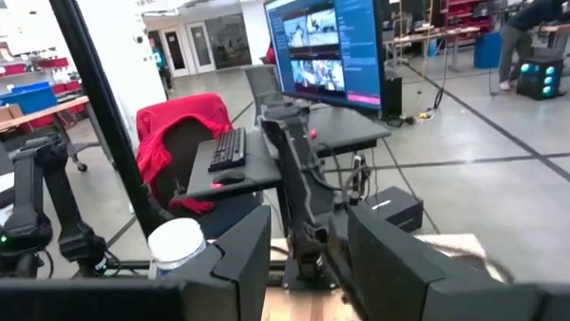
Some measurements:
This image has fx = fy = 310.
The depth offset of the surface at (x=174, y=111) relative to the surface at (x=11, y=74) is -2.86 meters.
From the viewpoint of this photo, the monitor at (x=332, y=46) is 1.03 meters away.
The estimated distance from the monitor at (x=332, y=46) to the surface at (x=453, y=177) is 2.12 meters.
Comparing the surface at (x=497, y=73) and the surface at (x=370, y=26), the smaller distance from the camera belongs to the surface at (x=370, y=26).
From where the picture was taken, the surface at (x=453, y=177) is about 2.64 meters away.
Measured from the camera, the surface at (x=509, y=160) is 2.73 meters away.
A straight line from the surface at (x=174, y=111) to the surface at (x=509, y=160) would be 2.81 meters long.
